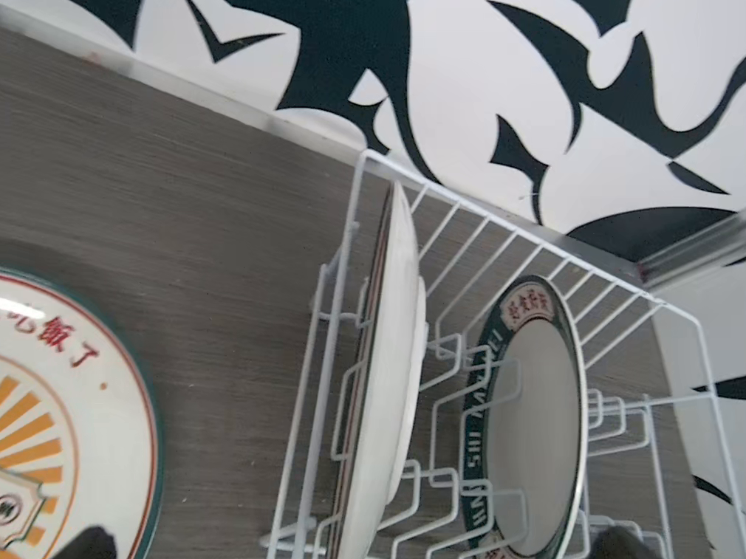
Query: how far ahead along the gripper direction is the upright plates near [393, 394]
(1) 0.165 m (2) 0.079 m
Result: 2
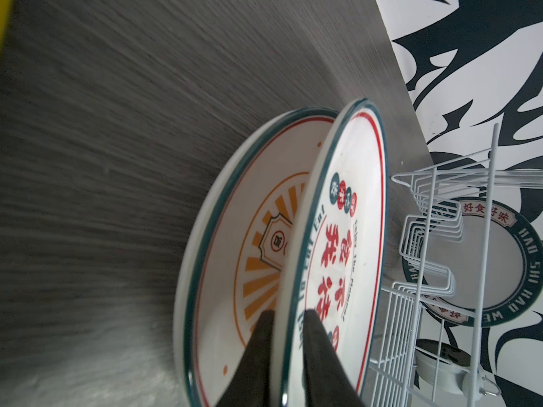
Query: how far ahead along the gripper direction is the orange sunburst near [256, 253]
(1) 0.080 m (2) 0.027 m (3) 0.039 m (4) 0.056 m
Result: 3
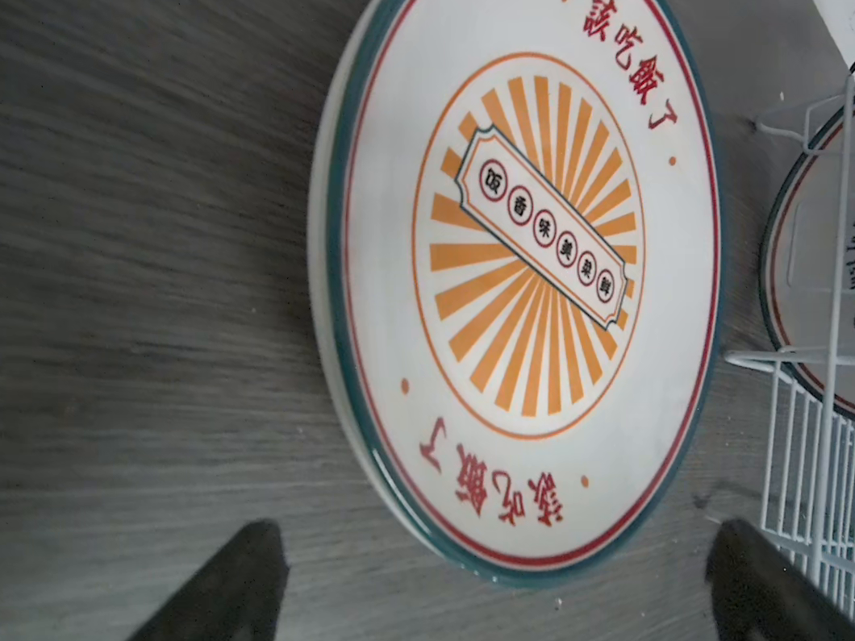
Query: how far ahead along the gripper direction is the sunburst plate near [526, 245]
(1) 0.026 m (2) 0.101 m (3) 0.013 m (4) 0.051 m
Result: 2
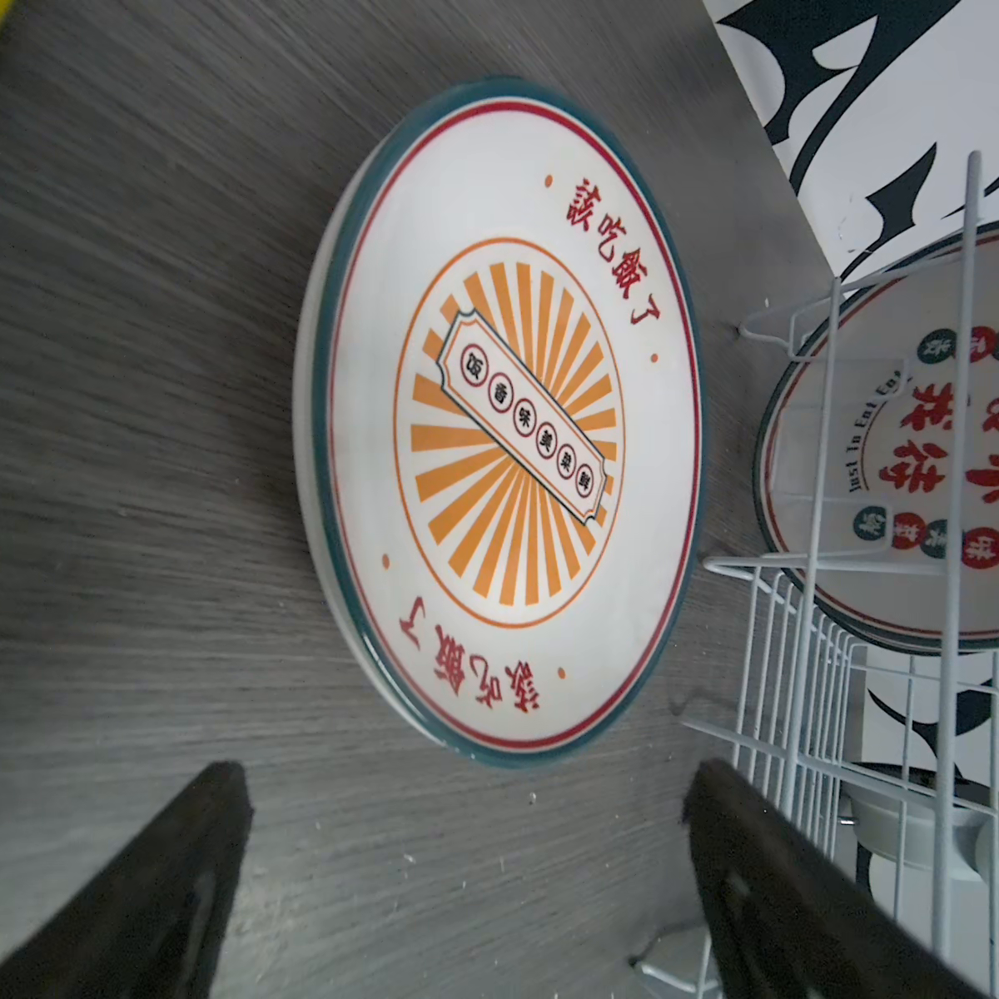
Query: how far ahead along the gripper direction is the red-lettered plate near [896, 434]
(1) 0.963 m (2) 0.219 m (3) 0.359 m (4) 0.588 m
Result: 2
